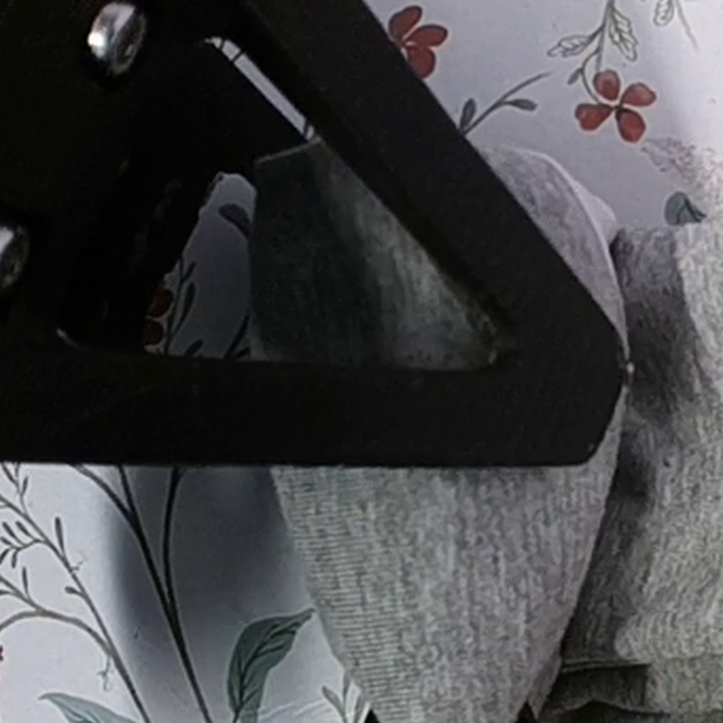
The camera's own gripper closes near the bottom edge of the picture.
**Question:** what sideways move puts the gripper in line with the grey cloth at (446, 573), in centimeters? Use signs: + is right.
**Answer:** -0.1

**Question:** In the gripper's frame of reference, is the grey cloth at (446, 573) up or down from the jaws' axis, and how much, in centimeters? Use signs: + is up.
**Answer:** 3.4

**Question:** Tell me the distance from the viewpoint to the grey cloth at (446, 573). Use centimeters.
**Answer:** 7.3

